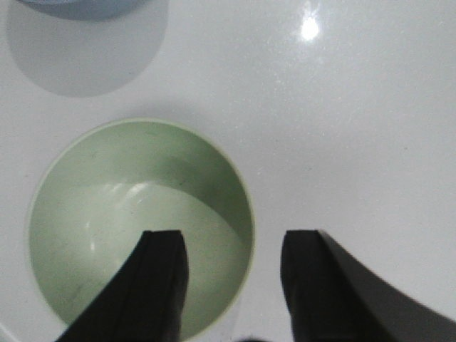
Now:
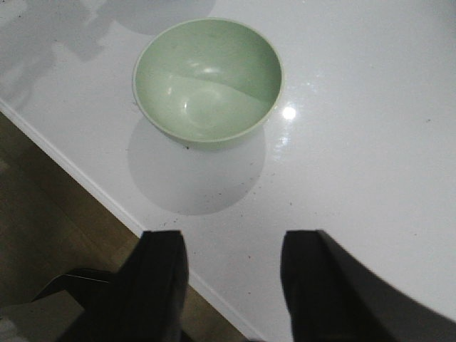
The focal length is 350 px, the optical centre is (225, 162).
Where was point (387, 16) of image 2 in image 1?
[436, 38]
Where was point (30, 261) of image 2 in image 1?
hidden
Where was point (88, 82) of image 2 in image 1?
out of view
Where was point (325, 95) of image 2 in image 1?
[330, 192]
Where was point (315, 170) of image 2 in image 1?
hidden
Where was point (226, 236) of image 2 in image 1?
out of view
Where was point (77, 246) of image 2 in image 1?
hidden
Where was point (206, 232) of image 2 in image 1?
out of view
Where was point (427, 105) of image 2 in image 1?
out of view
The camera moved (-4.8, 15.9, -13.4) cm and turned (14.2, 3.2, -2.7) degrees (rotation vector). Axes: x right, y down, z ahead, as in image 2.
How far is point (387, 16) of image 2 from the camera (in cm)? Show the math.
In image 1: (436, 38)
Lens distortion: small
With the camera's turn undone = (436, 38) rotated by (-14.2, -3.2, 2.7) degrees = (404, 140)
Disparity in y = 140 - 16 = 124 px
Pixels from centre = 140 - 162 = -22 px
Depth = (focal length * move down - pixels from centre * move ahead) / disparity = (350 * 15.9 - (-22) * (-13.4)) / 124 = (5565 - 294.8) / 124 = 5270.2 / 124 = 42.5 cm
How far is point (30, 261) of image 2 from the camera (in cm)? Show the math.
In image 1: hidden, so can't triangulate
Depth by eye ~ 106.4 cm
